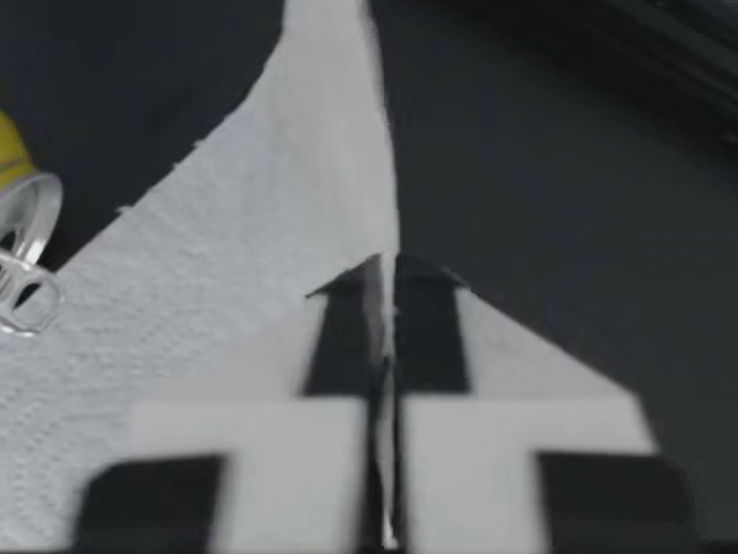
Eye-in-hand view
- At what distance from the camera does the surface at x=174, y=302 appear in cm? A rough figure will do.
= 21
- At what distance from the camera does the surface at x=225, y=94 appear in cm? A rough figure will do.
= 24
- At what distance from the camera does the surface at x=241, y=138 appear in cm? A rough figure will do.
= 23
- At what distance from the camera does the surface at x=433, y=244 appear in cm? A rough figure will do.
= 24
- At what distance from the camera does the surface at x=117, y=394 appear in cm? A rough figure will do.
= 20
